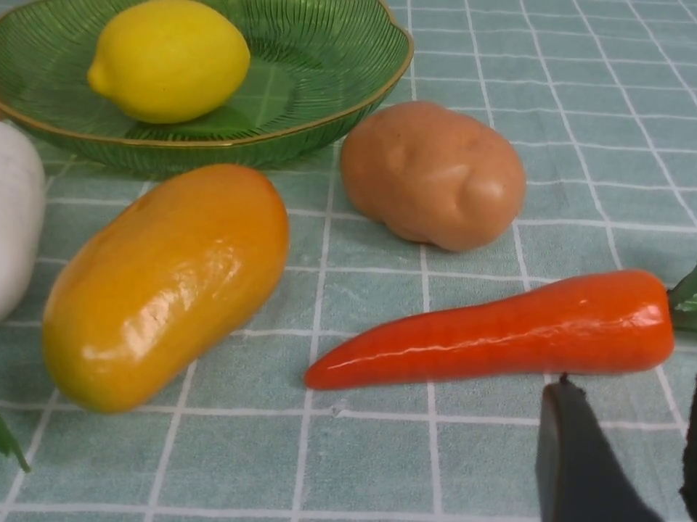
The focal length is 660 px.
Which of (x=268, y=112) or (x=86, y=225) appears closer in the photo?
(x=86, y=225)

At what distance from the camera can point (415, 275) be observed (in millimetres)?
310

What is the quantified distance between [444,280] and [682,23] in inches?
15.28

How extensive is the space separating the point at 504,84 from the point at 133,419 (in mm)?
335

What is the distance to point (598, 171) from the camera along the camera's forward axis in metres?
0.378

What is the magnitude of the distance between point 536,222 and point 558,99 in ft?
0.465

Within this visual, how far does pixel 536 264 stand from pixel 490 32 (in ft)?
0.916

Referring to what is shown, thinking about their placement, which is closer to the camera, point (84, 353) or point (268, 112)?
point (84, 353)

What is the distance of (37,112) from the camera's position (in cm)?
38.8

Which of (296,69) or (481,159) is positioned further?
(296,69)

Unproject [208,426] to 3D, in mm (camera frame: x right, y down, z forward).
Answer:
(-52, 62, 249)

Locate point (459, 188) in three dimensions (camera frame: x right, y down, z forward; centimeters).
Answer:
(4.8, -3.2, 28.5)

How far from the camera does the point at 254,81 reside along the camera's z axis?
44.6 cm

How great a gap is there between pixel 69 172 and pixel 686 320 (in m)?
0.316

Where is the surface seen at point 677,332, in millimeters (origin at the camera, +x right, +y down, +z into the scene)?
(145, 32, 285)

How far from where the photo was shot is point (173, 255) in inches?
9.41

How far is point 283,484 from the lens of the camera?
23.1 centimetres

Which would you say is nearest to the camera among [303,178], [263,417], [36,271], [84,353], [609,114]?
[84,353]

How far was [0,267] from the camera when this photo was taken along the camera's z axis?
260 mm

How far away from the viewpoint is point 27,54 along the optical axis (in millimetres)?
409

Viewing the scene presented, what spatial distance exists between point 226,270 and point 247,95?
0.217 meters

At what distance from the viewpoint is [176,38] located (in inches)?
13.68

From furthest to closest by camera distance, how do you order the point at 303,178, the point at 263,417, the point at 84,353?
the point at 303,178, the point at 263,417, the point at 84,353
